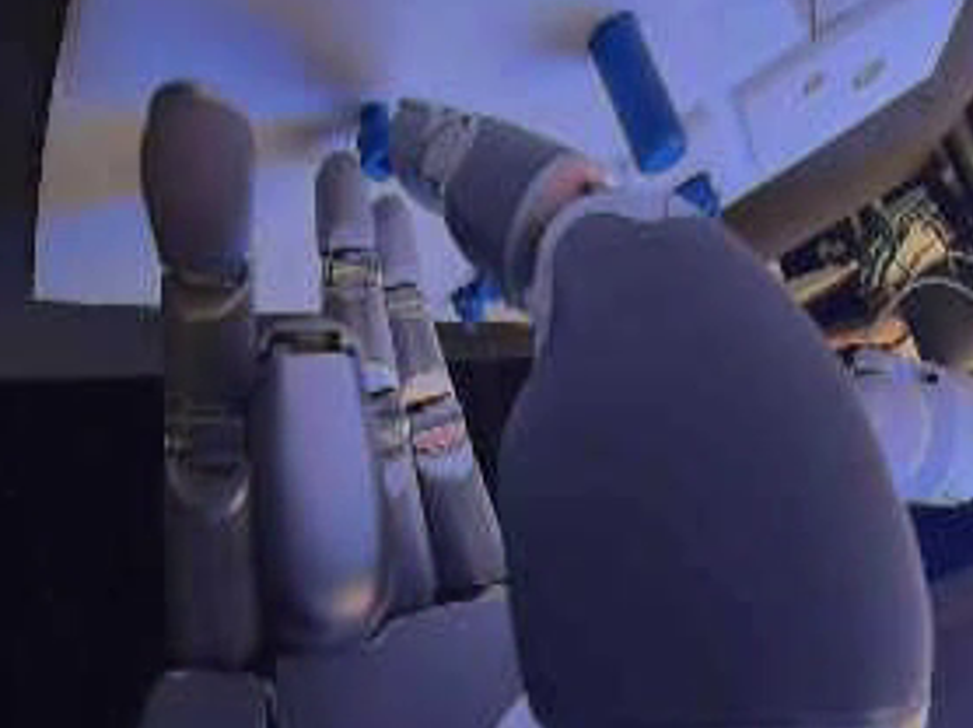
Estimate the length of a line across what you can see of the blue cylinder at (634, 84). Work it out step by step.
True span ≈ 4.2 cm
Edges: (607, 18), (668, 167)
Span in pixels = √((668 - 607)² + (167 - 18)²) = 161 px
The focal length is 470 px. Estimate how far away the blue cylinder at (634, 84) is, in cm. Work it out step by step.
Distance = focal length · true span / span in pixels = 470 · 4.2 / 161 = 12.3 cm
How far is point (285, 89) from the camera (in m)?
0.11
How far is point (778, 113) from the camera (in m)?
0.23
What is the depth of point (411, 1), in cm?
10.9
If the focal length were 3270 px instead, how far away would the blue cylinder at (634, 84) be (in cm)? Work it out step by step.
Distance = focal length · true span / span in pixels = 3270 · 4.2 / 161 = 85.3 cm
